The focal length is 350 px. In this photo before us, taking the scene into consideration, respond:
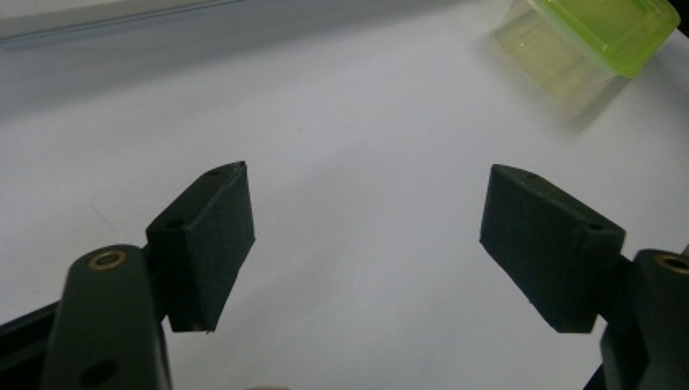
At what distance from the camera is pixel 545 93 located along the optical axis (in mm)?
291

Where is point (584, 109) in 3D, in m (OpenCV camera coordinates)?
(0.203, -0.073, 0.297)

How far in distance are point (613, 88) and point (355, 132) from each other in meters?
0.275

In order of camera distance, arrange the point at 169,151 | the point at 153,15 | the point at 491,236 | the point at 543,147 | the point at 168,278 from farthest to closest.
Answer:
the point at 543,147 → the point at 153,15 → the point at 169,151 → the point at 491,236 → the point at 168,278

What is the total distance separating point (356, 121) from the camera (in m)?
0.219

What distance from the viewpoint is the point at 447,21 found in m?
0.292

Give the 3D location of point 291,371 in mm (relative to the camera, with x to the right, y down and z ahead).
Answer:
(-23, 75, 149)

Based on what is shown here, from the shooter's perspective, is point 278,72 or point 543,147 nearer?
point 278,72

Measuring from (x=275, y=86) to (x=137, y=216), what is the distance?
106 millimetres

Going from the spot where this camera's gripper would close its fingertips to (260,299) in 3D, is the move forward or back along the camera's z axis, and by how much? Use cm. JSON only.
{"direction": "forward", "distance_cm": 5.0}

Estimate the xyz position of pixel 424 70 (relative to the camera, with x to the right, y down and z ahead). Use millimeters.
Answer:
(59, -91, 258)

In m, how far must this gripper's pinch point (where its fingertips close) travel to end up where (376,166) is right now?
0.102

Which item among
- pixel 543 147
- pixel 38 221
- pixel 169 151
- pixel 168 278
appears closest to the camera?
pixel 168 278

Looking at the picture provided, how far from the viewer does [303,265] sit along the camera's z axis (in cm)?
17.0

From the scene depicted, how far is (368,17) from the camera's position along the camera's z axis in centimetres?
26.4

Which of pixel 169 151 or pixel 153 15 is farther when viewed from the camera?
pixel 153 15

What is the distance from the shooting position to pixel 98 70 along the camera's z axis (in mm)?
182

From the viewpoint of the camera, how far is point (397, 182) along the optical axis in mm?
208

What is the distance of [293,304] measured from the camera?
16.1 cm

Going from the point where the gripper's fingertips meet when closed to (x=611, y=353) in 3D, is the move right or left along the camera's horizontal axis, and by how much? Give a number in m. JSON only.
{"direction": "right", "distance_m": 0.047}

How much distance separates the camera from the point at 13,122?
0.159 metres

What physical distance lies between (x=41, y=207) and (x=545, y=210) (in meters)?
0.187

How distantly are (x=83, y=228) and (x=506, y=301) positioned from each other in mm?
211

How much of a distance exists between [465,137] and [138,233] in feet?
0.661

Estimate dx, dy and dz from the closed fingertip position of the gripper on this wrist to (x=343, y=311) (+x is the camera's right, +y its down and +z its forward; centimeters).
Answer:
(-0.5, 5.9, 5.9)

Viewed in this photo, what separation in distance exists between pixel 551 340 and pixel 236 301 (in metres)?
0.170
